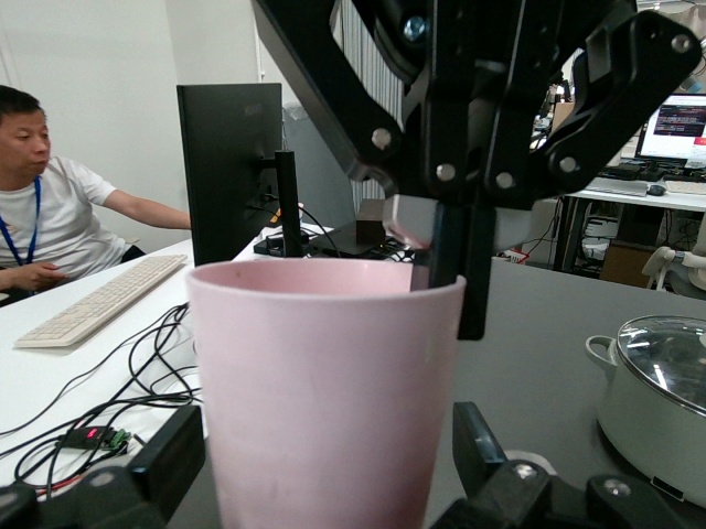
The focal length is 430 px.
- Cam view up-or-down from the tool axis for the pink cup at pixel <327, 360>: Up.
